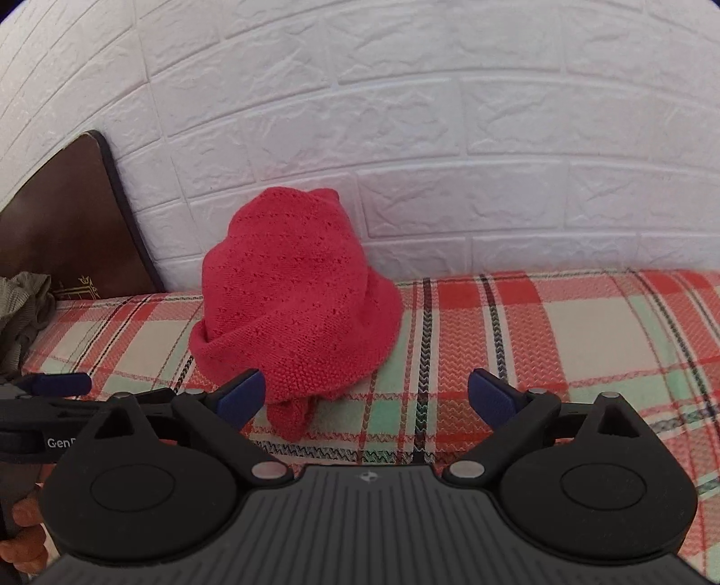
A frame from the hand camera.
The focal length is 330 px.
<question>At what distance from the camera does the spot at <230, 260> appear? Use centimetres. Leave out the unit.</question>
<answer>24.1</answer>
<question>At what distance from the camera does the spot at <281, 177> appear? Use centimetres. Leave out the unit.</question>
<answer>30.3</answer>
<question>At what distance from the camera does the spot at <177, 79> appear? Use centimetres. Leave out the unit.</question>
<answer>24.6</answer>
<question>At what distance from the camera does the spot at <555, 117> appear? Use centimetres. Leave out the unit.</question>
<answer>22.7</answer>
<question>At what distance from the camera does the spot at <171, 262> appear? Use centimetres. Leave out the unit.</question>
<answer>38.6</answer>
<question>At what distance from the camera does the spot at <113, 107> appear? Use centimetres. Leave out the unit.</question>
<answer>26.3</answer>
